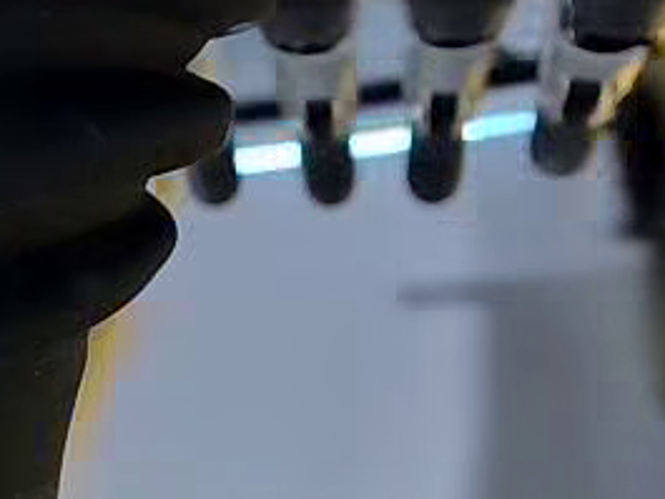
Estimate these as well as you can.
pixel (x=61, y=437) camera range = 8.7 centimetres.
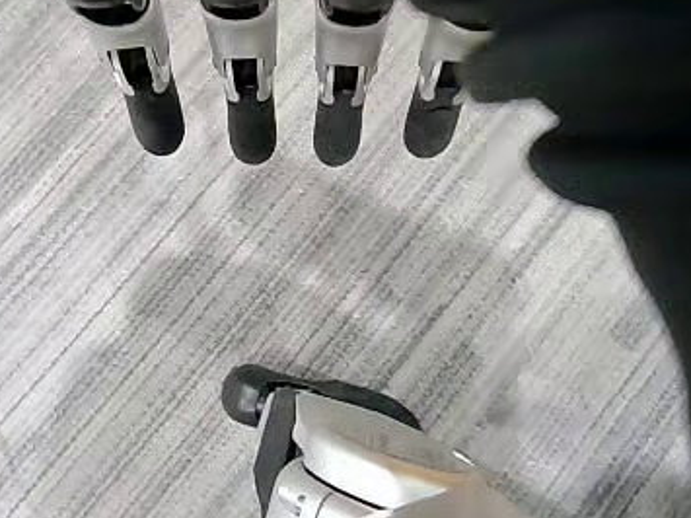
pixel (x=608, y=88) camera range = 6.7 centimetres.
